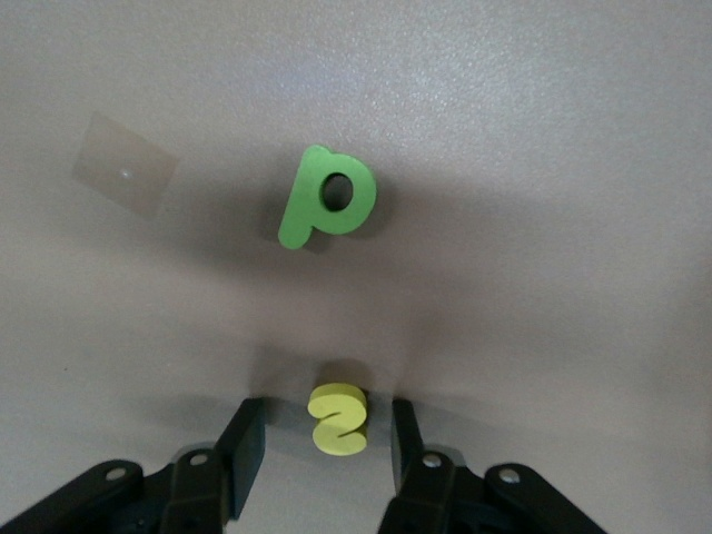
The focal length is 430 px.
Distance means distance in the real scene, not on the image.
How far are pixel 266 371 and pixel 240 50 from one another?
0.10 m

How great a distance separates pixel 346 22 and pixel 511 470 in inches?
5.10

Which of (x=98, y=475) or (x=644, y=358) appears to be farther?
(x=644, y=358)

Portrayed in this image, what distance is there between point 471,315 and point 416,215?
0.126ft

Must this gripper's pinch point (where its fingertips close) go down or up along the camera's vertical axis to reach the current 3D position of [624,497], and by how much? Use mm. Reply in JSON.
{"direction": "down", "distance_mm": 25}

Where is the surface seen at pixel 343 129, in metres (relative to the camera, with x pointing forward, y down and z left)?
(0.131, -0.042, 0.005)

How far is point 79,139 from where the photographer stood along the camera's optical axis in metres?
0.14

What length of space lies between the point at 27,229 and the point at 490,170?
15.4 centimetres

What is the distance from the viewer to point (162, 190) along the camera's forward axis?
139 mm

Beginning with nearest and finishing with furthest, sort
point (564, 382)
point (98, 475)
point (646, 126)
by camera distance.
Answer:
point (98, 475)
point (646, 126)
point (564, 382)

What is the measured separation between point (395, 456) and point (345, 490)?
0.119ft

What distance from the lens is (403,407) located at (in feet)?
0.48

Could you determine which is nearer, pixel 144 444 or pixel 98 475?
pixel 98 475

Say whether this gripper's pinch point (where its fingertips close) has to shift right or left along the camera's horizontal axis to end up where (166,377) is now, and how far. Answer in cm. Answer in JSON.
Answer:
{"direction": "left", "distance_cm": 5.9}

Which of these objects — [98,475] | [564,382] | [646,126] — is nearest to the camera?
[98,475]

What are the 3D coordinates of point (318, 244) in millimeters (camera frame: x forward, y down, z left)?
(141, -8, 13)

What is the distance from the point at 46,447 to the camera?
0.17 meters

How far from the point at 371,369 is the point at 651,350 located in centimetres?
9.5

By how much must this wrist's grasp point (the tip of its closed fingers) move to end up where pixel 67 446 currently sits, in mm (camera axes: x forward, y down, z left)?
(2, 10, 103)

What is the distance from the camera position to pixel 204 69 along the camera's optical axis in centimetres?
12.9

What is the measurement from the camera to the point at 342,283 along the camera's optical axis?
0.14 meters

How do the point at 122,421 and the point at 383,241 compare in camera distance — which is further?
the point at 122,421

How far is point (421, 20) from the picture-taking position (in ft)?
0.40

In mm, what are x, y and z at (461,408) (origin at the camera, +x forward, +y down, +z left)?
(153, 50, -36)

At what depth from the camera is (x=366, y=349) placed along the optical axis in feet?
0.49

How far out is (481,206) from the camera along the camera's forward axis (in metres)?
0.13

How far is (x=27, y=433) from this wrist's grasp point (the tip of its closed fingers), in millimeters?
118
